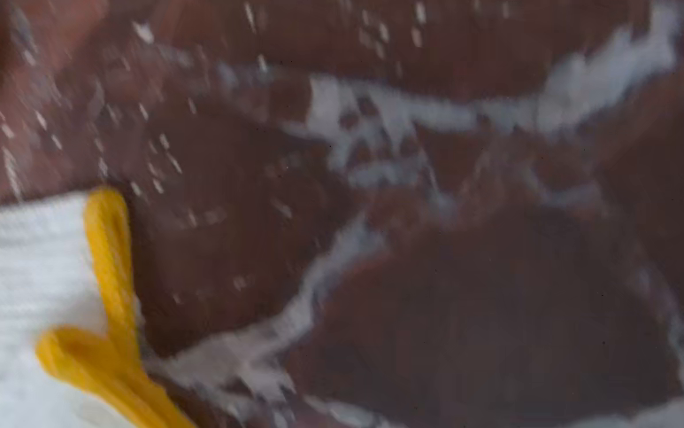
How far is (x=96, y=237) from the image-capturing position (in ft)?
0.45

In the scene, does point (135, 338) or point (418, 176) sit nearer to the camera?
point (135, 338)

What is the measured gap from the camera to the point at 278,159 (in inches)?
6.10

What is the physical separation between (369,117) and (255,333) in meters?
0.06

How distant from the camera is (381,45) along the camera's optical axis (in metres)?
0.16

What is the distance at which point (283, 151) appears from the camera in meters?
0.15

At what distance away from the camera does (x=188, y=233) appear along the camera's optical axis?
15.1 cm

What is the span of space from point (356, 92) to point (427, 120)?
1.8 cm

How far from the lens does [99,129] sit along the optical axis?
145 millimetres

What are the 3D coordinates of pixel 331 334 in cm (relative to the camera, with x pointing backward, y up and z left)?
(-16.0, -2.9, 0.4)

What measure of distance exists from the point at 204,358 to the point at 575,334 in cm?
9.0

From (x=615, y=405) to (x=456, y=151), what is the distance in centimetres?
6.9

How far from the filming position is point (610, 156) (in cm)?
17.1

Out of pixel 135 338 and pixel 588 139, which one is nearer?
pixel 135 338

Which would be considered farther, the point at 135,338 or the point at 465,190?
the point at 465,190

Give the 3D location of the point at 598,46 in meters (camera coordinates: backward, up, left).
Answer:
(-0.169, 0.036, -0.056)

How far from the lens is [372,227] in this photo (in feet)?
0.53

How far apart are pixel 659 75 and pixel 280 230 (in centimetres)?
9.3

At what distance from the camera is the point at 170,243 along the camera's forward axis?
15.0 centimetres

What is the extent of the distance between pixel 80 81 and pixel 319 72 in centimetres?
6.1

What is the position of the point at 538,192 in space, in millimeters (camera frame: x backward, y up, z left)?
(-168, 5, -44)
